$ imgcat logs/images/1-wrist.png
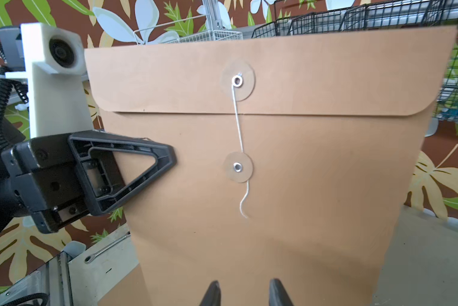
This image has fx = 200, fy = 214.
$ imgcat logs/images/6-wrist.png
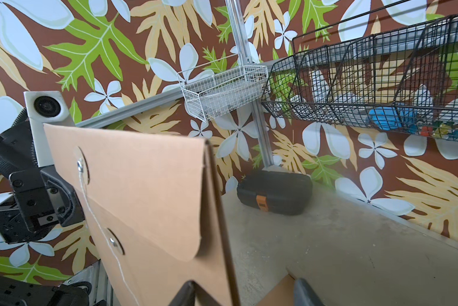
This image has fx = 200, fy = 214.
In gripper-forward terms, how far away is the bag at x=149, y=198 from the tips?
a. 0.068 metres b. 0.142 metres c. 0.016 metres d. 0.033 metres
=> c
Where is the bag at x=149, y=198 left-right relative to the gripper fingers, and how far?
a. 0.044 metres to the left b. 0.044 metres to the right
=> a
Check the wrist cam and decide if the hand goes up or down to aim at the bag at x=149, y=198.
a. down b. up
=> b
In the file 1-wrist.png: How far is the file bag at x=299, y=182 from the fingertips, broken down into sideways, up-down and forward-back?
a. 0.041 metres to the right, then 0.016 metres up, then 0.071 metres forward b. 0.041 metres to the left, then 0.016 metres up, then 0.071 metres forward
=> a
